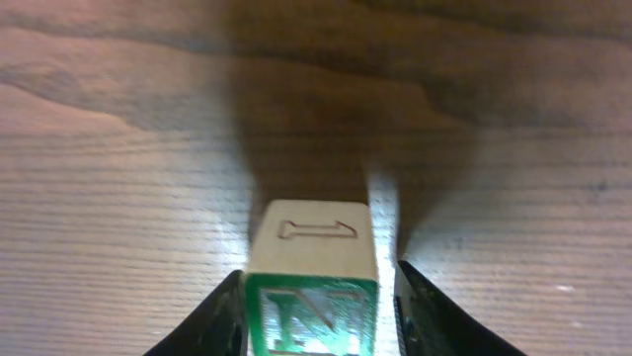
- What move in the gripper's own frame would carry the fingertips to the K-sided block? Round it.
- right 0.00 m, up 0.02 m and back 0.01 m
